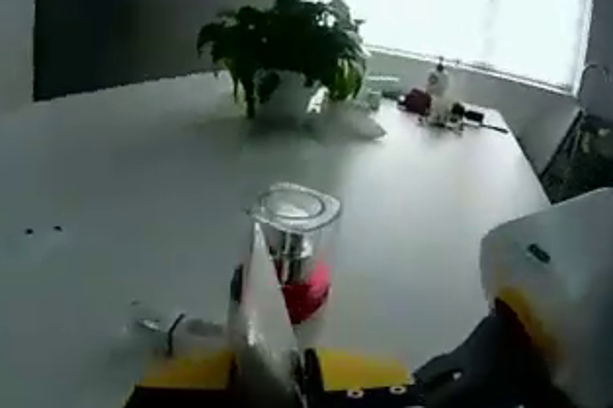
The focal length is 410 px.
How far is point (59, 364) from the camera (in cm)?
24.2
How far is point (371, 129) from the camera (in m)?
0.925
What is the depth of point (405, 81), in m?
2.246
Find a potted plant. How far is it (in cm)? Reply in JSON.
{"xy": [289, 47], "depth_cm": 86.1}
